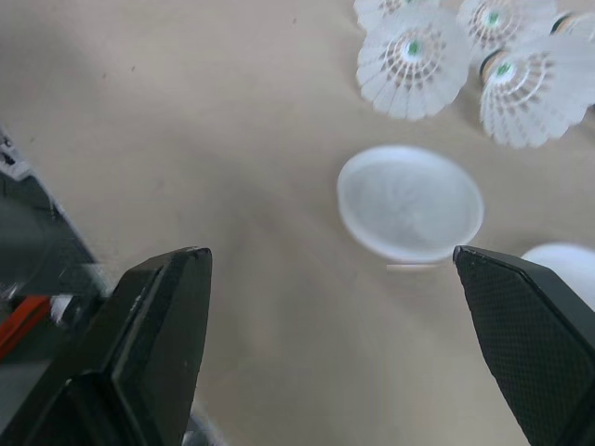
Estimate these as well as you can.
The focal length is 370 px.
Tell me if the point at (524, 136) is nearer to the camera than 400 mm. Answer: yes
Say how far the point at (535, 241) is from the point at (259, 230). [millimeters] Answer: It's about 120 mm.
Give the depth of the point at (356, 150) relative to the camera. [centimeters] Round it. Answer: 19 cm.
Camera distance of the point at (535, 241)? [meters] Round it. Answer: It's roughly 0.16 m from the lens.
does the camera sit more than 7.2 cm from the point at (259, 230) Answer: yes
